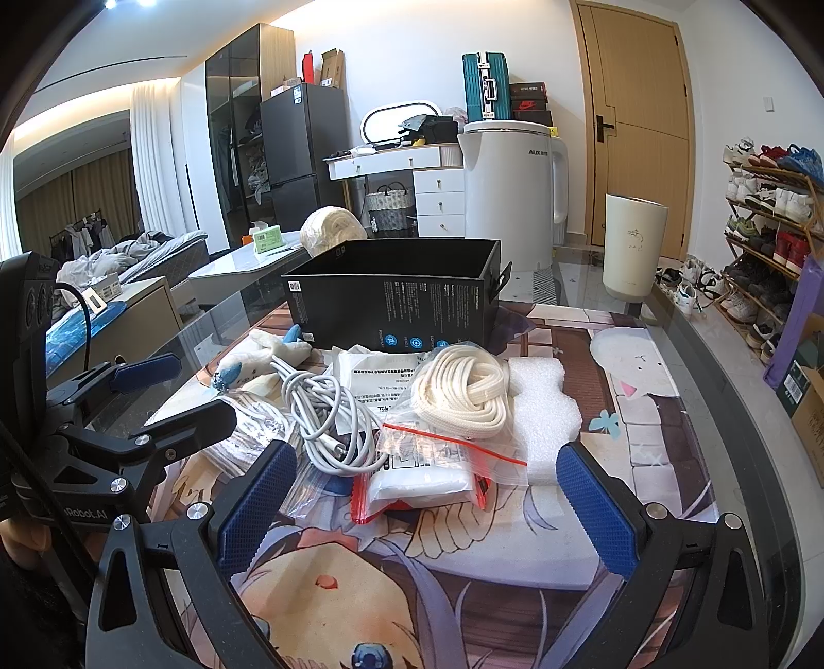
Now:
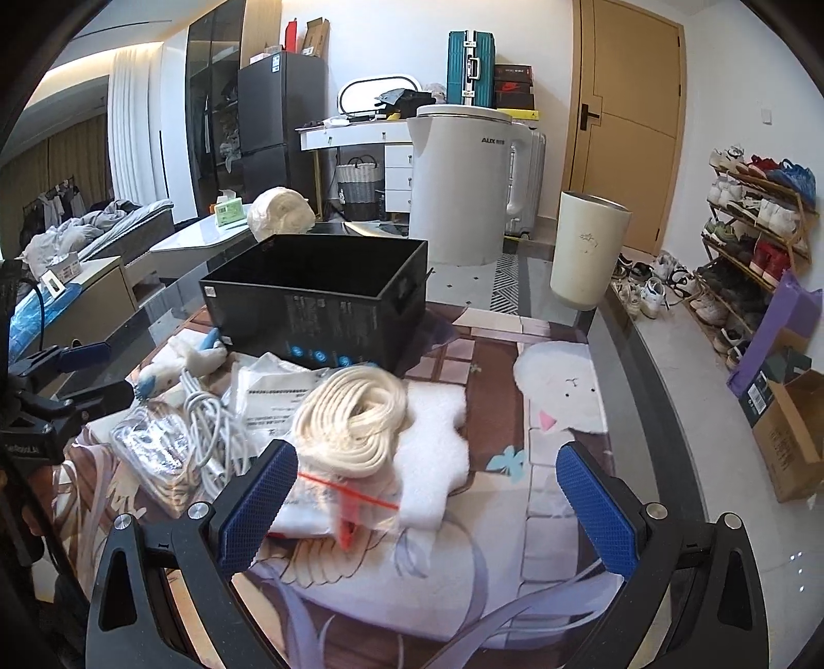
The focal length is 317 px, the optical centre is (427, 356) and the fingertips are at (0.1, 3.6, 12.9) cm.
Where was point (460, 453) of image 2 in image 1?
[572, 409]
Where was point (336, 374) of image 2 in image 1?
[442, 352]
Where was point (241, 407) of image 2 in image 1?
[347, 386]
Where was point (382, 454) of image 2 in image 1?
[503, 414]
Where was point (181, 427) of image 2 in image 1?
[272, 412]
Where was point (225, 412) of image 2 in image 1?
[340, 385]
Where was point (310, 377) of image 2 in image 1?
[412, 359]
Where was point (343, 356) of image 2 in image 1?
[440, 340]
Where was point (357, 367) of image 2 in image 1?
[460, 346]
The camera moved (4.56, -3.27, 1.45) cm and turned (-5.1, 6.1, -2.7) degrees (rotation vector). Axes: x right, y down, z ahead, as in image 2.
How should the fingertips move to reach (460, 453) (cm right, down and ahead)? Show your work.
Same point in image 1: (572, 409)
Lens distortion: too large to triangulate
Estimated depth ≈ 16.2 cm
Right of the camera ≈ 1.8 cm
Down from the camera ≈ 5.1 cm
From the fingertips = (right, down, depth) − fingertips = (1.8, 5.1, 16.2) − (0.1, 3.6, 12.9) = (1.7, 1.5, 3.3) cm
Would the fingertips close on that exact spot? no
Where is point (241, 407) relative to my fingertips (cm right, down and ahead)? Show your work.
Same point in image 1: (347, 386)
Lens distortion: too large to triangulate
Estimated depth ≈ 17.1 cm
Right of the camera ≈ -11.6 cm
Down from the camera ≈ 3.1 cm
From the fingertips = (right, down, depth) − fingertips = (-11.6, 3.1, 17.1) − (0.1, 3.6, 12.9) = (-11.7, -0.5, 4.2) cm
Would the fingertips close on that exact spot? no
